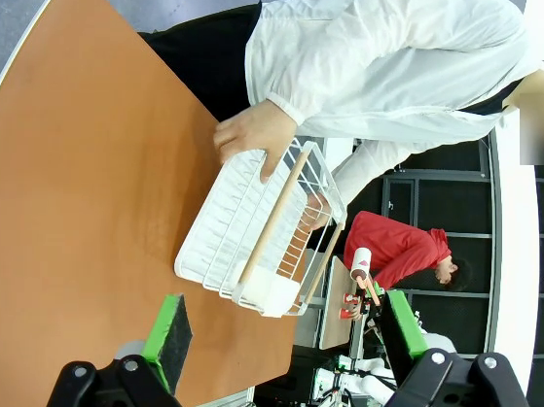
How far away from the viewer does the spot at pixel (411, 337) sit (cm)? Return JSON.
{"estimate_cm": 10.6}
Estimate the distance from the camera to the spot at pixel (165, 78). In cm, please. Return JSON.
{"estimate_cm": 54.6}
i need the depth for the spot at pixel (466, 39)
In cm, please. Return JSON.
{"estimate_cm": 51.5}
